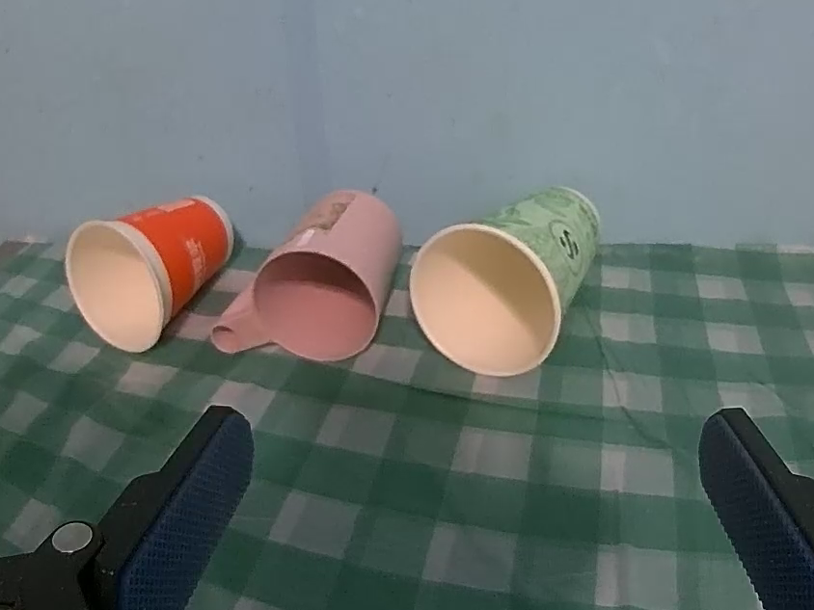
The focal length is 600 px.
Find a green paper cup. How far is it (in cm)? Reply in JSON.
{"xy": [493, 284], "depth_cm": 34.2}
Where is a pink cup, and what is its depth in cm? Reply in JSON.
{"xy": [316, 297], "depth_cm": 34.3}
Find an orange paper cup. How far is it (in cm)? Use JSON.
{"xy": [107, 284], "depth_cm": 34.2}
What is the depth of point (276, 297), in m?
0.32
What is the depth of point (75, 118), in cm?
41.3
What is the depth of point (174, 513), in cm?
7.2
